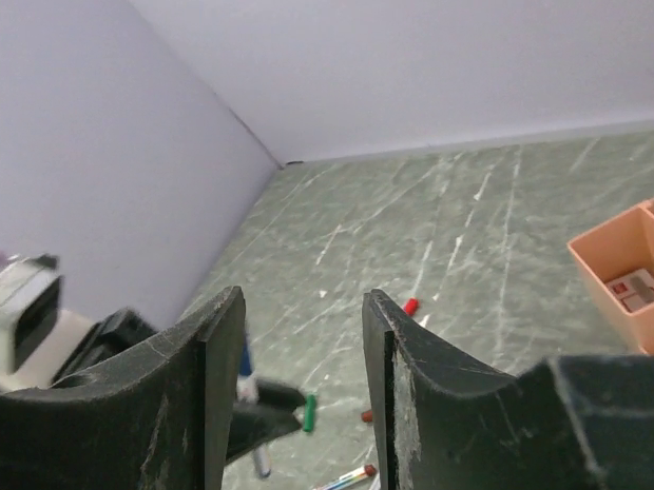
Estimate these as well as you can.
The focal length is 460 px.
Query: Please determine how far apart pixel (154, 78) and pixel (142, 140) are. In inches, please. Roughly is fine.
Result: 5 in.
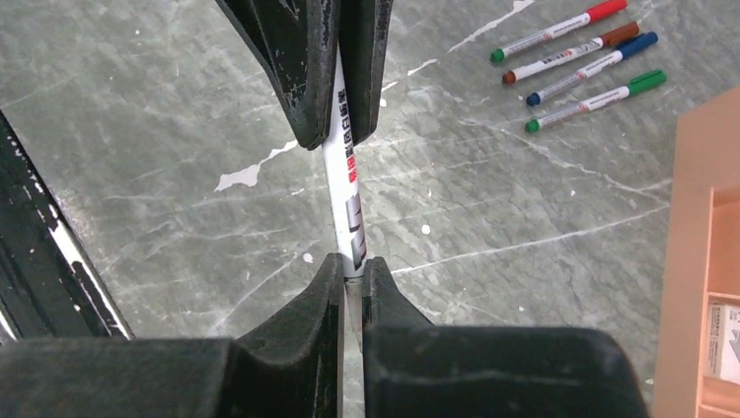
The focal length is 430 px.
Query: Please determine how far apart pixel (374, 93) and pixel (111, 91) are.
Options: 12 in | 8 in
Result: 12 in
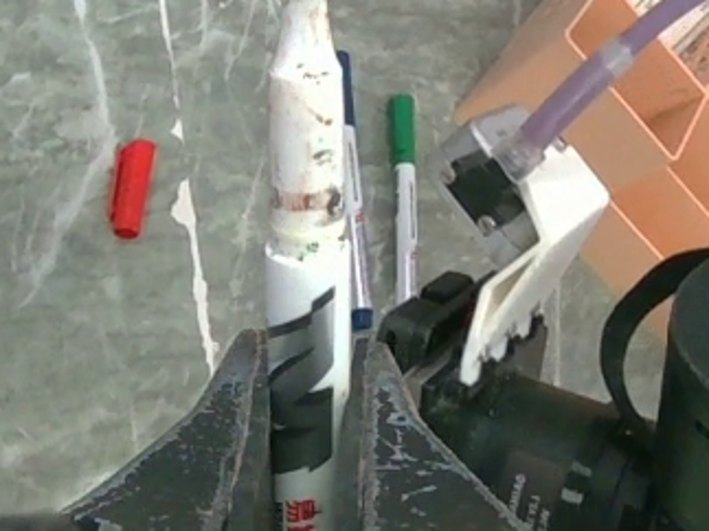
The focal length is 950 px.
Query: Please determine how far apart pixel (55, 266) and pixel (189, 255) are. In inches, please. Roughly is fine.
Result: 2 in.
